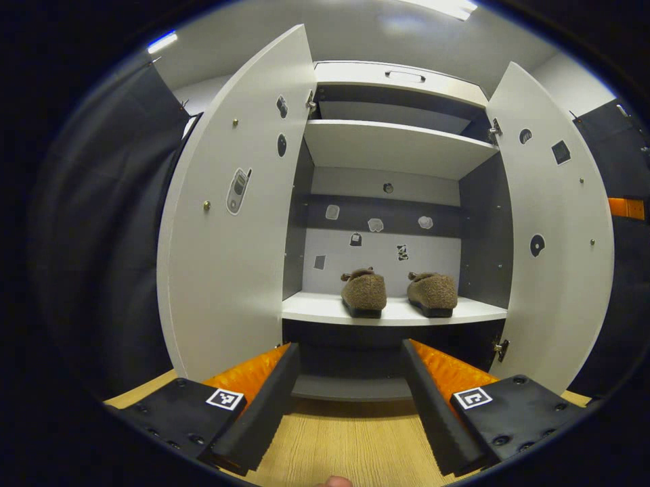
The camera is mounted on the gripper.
Q: Range to the shoe cabinet at pixel x=391, y=145? Use a full sentence.
A: The shoe cabinet at pixel x=391, y=145 is at a depth of 0.465 metres.
Q: Compare point x=433, y=199 with point x=525, y=163: which one is closer to the camera? Use a full sentence.
A: Looking at point x=433, y=199 and point x=525, y=163, the camera sits closer to point x=525, y=163.
Q: Camera distance of point x=175, y=292? Use a full sentence.
A: Point x=175, y=292 lies at roughly 0.125 metres from the camera.
Q: Point x=509, y=289 is how far from the camera? Use a full sentence.
A: Seen from the camera, point x=509, y=289 lies at a depth of 0.342 metres.
Q: Give me the direct distance from the shoe cabinet at pixel x=391, y=145 to point x=509, y=289. Use a full sentence.
A: Taking depth into account, the shoe cabinet at pixel x=391, y=145 and point x=509, y=289 are 0.482 metres apart.
Q: What distance is there between point x=437, y=277 and point x=189, y=243? Use a full sentence.
A: In the real scene, point x=437, y=277 and point x=189, y=243 are separated by 0.380 metres, point to point.
